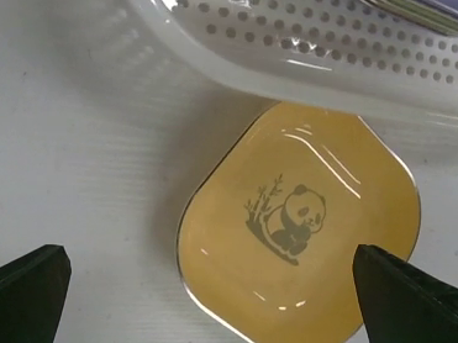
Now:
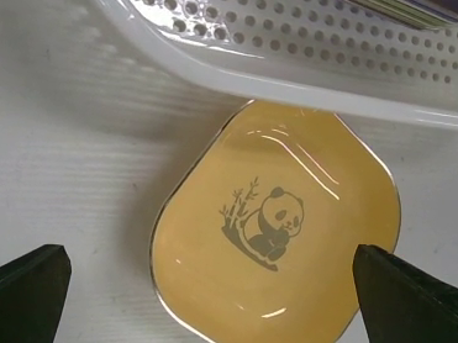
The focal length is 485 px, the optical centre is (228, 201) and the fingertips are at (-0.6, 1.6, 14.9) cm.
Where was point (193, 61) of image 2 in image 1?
[223, 63]
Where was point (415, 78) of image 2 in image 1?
[441, 82]
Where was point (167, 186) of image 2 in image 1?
[195, 180]
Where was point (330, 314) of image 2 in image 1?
[347, 308]
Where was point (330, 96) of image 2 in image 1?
[354, 100]
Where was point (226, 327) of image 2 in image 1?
[247, 316]
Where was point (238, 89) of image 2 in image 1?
[265, 91]
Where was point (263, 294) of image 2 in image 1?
[284, 286]
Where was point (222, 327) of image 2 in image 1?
[244, 316]
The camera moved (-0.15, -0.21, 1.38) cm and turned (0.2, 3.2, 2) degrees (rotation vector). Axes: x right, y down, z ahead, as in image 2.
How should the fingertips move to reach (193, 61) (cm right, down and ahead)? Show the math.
In image 1: (223, 63)
Lens distortion: small
Without the rotation = (223, 63) rotated by (-0.2, -3.2, -2) degrees = (191, 65)
Disparity in y = 65 - 61 = 4 px, too small to triangulate
Depth by eye ~ 17.8 cm
Right of the camera = (x - centre x) * depth / focal length = (193 - 228) * 17.8 / 485 = -1.3 cm
Down from the camera = (y - centre y) * depth / focal length = (61 - 201) * 17.8 / 485 = -5.1 cm
From the fingertips = (right, down, depth) - fingertips = (-1.3, -5.1, 17.8) - (-0.6, 1.6, 14.9) = (-0.7, -6.7, 2.9) cm
Is that point where the fingertips would close? no
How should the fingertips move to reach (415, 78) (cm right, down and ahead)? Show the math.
In image 1: (441, 82)
Lens distortion: small, but there's too little parallax to triangulate reliably
Depth by eye ~ 33.0 cm
Right of the camera ~ 12.9 cm
Down from the camera ~ -8.5 cm
From the fingertips = (right, down, depth) - fingertips = (12.9, -8.5, 33.0) - (-0.6, 1.6, 14.9) = (13.5, -10.1, 18.1) cm
Is that point where the fingertips would close? no
